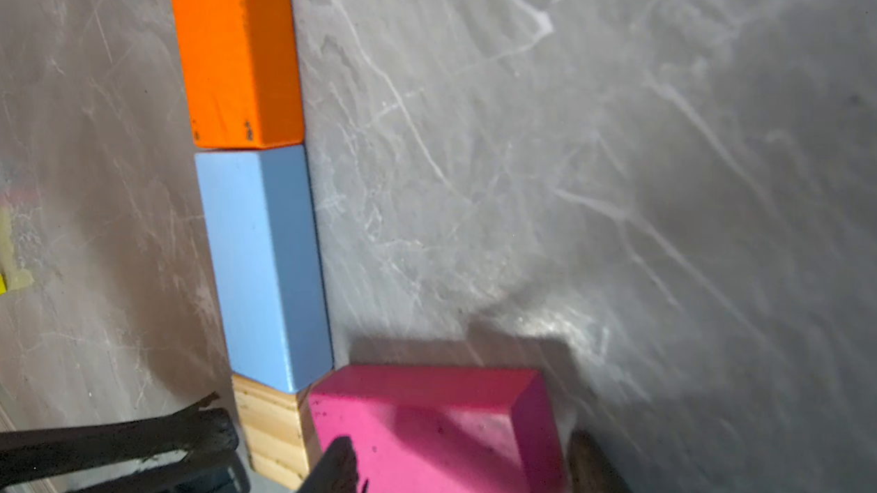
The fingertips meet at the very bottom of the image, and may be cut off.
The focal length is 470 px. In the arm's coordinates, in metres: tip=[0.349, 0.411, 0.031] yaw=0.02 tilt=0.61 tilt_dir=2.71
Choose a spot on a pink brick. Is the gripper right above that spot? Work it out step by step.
Pink brick: at (446, 453)
Spot straight below the gripper: (467, 462)
Gap right in the image ≈ -0.005 m
Gap up in the image ≈ 0.000 m
Image right, in the arm's axes = (cos(yaw), sin(yaw)) = (cos(0.02), sin(0.02)) = (1.000, 0.020)
Image up, in the arm's axes = (-sin(yaw), cos(yaw)) = (-0.020, 1.000)
Move = gap right × image right + gap up × image up = -0.005 × (1.000, 0.020) + 0.000 × (-0.020, 1.000) = (-0.005, 0.000) m
Goal = tip + move = (0.349, 0.411) + (-0.005, 0.000) = (0.344, 0.411) m
Distance to move = √((-0.005)² + 0.000²) = 0.005 m
Lined up (within 0.02 m)? 0.005 < 0.02, so yes
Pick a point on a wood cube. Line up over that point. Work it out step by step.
Wood cube: at (274, 432)
Spot straight below the gripper: (467, 462)
Gap right in the image ≈ -0.063 m
Gap up in the image ≈ -0.019 m (measured in the arm's xy plane; from this camera angle, the point appears above the landing spot)
Image right, in the arm's axes = (cos(yaw), sin(yaw)) = (cos(0.02), sin(0.02)) = (1.000, 0.020)
Image up, in the arm's axes = (-sin(yaw), cos(yaw)) = (-0.020, 1.000)
Move = gap right × image right + gap up × image up = -0.063 × (1.000, 0.020) + (-0.019) × (-0.020, 1.000) = (-0.063, -0.020) m
Goal = tip + move = (0.349, 0.411) + (-0.063, -0.020) = (0.286, 0.391) m
Distance to move = √((-0.063)² + (-0.020)²) = 0.066 m
Lined up already (within 0.02 m)? 0.066 ≥ 0.02, so no
